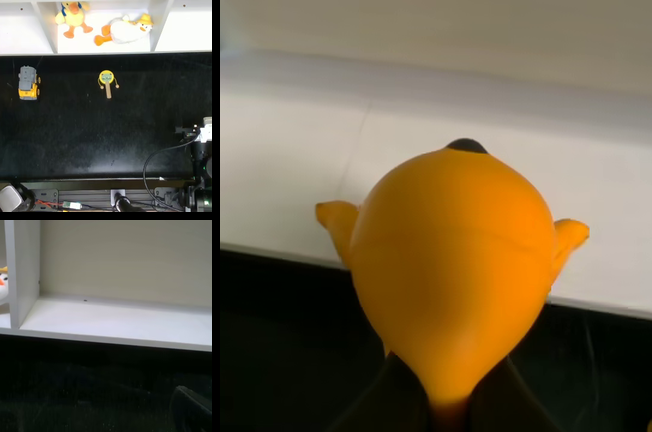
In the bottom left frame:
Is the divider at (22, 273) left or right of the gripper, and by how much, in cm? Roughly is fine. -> 9 centimeters to the left
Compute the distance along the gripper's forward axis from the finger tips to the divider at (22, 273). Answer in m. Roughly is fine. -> 0.22 meters
